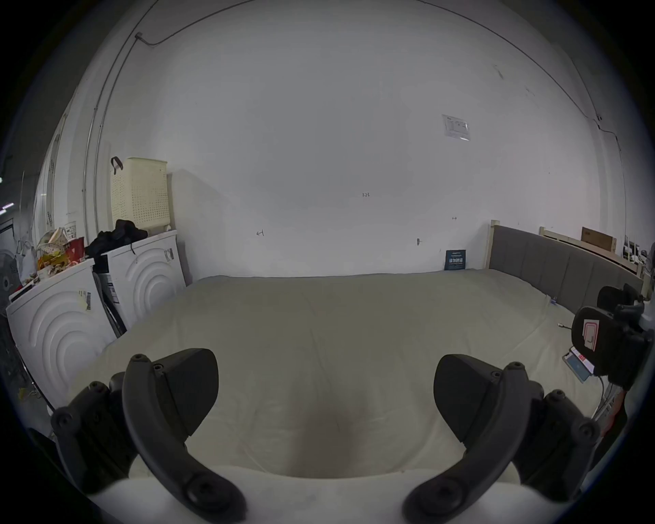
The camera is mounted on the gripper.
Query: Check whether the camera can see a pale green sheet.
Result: Yes.
